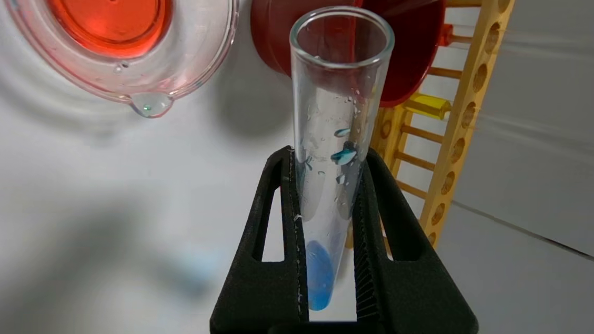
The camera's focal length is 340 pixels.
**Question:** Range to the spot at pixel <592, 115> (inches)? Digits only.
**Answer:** 14.8

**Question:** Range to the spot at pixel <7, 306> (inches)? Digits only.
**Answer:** 6.8

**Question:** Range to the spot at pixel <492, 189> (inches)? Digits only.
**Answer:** 18.1

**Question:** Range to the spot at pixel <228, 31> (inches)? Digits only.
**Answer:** 8.2

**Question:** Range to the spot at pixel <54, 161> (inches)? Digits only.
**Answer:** 6.6

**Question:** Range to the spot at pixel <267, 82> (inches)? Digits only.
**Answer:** 9.5

